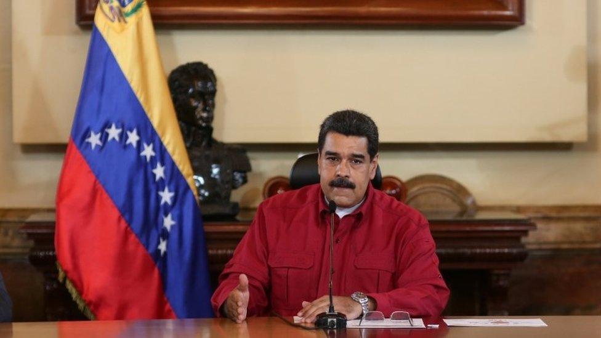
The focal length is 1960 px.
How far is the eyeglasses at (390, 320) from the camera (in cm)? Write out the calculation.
Edge pixels: (359, 320), (412, 320)
Actual span across the view ≈ 15.4 cm
Span in the image = 412 - 359 = 53 px
Depth = focal length * actual span / span in the image = 1960 * 15.4 / 53 = 569.5 cm
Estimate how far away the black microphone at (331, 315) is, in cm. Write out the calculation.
Edge pixels: (335, 203), (321, 328)
Actual span across the view ≈ 35.5 cm
Span in the image = sqrt((335 - 321)^2 + (328 - 203)^2) = 126 px
Depth = focal length * actual span / span in the image = 1960 * 35.5 / 126 = 552.2 cm
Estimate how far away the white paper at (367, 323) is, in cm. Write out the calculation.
Edge pixels: (293, 322), (424, 324)
Actual span across the view ≈ 37.6 cm
Span in the image = sqrt((424 - 293)^2 + (324 - 322)^2) = 131 px
Depth = focal length * actual span / span in the image = 1960 * 37.6 / 131 = 562.6 cm
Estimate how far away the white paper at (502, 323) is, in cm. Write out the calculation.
Edge pixels: (444, 322), (546, 323)
Actual span across the view ≈ 29.6 cm
Span in the image = sqrt((546 - 444)^2 + (323 - 322)^2) = 102 px
Depth = focal length * actual span / span in the image = 1960 * 29.6 / 102 = 568.8 cm
